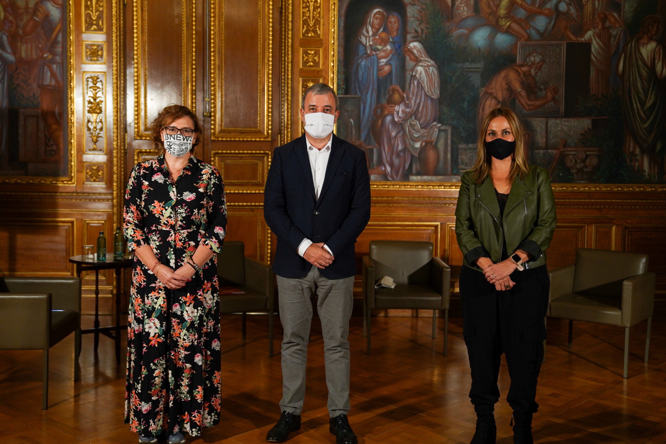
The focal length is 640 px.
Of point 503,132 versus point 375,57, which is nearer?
point 503,132

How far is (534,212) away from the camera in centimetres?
310

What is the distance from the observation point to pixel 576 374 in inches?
179

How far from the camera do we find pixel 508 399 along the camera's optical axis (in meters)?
3.11

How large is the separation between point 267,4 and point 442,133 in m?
2.14

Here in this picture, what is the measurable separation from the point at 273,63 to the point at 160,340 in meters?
3.92

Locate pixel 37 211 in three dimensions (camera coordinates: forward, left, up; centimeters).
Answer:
(635, 293, 10)

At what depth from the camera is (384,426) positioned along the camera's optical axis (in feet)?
11.7

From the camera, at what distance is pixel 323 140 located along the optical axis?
3234 mm

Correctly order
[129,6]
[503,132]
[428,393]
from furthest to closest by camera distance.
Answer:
1. [129,6]
2. [428,393]
3. [503,132]

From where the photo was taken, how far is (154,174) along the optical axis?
307cm

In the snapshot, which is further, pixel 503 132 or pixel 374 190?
pixel 374 190

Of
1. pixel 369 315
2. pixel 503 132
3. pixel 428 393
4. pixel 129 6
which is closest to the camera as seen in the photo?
pixel 503 132

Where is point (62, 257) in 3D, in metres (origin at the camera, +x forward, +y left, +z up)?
(6.42, 2.70, -0.35)

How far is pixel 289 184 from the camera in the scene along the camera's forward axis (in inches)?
127

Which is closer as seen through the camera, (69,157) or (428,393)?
(428,393)

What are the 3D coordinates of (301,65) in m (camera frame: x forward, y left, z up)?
(6.34, 0.31, 1.55)

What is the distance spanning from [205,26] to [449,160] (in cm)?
274

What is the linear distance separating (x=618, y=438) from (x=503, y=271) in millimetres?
1253

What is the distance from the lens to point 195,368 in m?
3.11

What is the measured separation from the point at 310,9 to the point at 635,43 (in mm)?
3249

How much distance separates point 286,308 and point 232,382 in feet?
4.39

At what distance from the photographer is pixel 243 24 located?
6.30 metres
